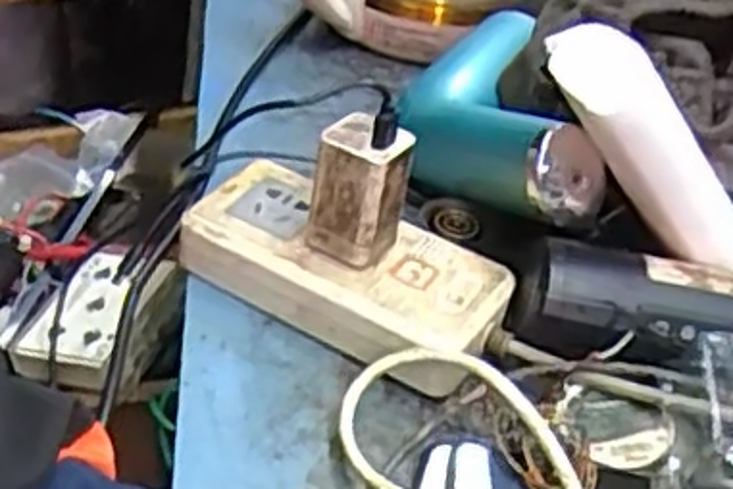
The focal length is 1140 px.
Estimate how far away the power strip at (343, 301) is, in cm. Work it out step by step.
Edges: (201, 200), (487, 341)
Physical size: about 14.7 cm
Size in pixels = sqrt((487 - 201)^2 + (341 - 200)^2) = 319 px
Distance = focal length * physical size / size in pixels = 1140 * 14.7 / 319 = 52.5 cm
